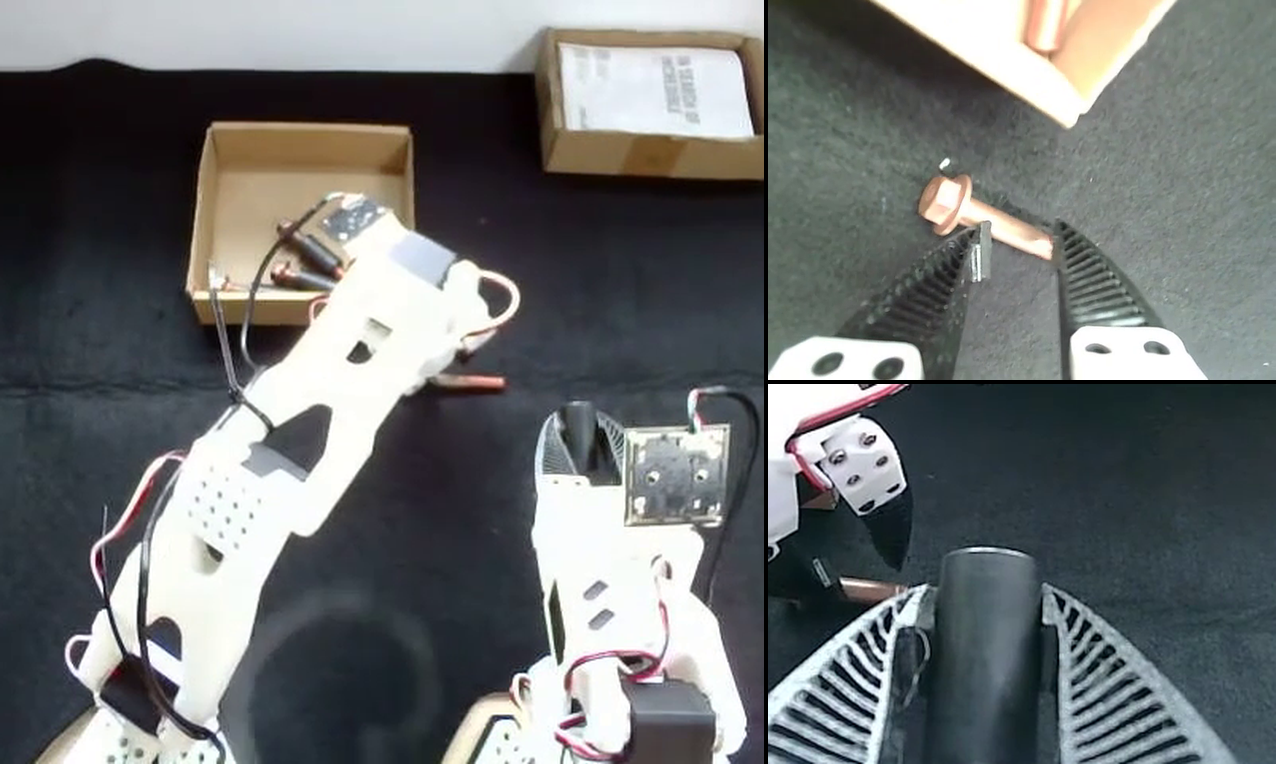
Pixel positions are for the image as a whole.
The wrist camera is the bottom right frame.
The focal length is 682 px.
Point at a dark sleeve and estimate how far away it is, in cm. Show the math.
Location: (984, 652)
Edge pixels: (932, 657), (1041, 665)
Span in the image = √((1041 − 932)² + (665 − 657)²) = 109 px
Real span ≈ 2.0 cm
Distance = focal length × real span / span in the image = 682 × 2.0 / 109 = 12.5 cm
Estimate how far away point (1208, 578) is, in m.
0.301
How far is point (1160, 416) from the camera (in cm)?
36.8
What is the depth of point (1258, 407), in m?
0.378
